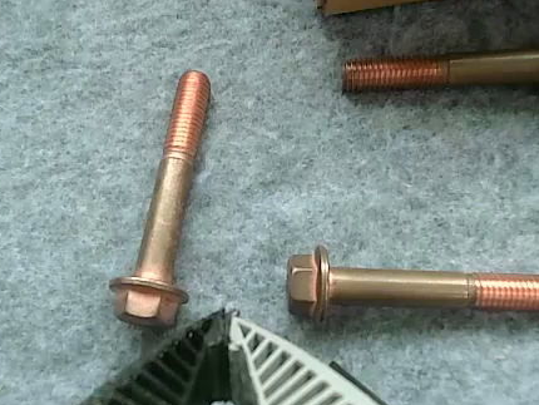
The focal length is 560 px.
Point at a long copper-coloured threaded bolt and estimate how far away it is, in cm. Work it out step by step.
Pixel: (319, 286)
Endpoints: (287, 284), (538, 275)
Span in pixels = sqrt((538 - 287)**2 + (284 - 275)**2) = 251 px
True span ~ 6.6 cm
Distance from the camera = focal length * true span / span in pixels = 560 * 6.6 / 251 = 14.7 cm
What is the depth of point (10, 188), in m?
0.17
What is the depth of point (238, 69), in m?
0.17
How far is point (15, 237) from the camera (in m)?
0.16
